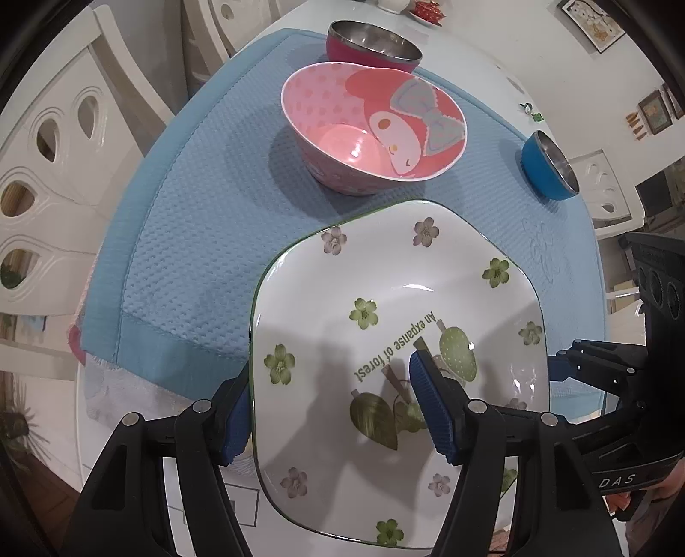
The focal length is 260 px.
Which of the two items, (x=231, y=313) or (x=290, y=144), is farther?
(x=290, y=144)

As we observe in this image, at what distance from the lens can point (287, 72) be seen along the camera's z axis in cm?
23.4

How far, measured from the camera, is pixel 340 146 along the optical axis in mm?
216

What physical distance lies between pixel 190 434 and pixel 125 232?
0.175 m

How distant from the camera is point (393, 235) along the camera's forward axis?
15.6cm

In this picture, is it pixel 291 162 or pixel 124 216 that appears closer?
pixel 124 216

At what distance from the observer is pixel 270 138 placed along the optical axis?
207mm

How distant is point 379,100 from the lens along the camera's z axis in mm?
199

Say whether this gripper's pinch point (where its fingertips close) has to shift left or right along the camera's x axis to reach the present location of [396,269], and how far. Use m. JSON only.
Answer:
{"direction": "right", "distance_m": 0.037}

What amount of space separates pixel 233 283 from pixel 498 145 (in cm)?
41.9

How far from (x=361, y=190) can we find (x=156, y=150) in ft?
0.612

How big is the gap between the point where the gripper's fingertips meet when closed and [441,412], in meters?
0.063

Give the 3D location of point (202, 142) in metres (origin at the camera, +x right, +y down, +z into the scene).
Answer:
(-0.121, -0.128, 0.187)

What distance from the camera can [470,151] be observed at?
0.284 m

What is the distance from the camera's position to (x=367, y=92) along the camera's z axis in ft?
0.633

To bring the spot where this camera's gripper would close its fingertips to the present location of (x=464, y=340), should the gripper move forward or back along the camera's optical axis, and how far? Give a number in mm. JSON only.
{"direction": "forward", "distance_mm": 41}

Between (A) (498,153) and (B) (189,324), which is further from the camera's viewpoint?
(A) (498,153)

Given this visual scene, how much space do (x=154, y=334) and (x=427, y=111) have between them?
0.278 meters

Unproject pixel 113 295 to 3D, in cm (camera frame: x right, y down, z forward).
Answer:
(-16.5, 0.7, 14.1)

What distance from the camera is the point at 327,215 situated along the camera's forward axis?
20.5 cm

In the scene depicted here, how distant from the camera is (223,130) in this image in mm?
195

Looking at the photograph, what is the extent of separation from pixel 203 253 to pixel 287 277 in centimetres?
8.8

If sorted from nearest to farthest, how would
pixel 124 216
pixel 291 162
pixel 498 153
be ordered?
1. pixel 124 216
2. pixel 291 162
3. pixel 498 153

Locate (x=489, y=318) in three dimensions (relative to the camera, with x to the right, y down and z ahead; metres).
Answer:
(0.114, 0.024, 0.175)

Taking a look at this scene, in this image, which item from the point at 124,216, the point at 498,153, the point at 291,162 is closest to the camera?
the point at 124,216

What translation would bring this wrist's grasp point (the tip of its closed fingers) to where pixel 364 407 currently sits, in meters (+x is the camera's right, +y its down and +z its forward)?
(0.015, 0.036, 0.013)

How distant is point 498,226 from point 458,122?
15.0cm
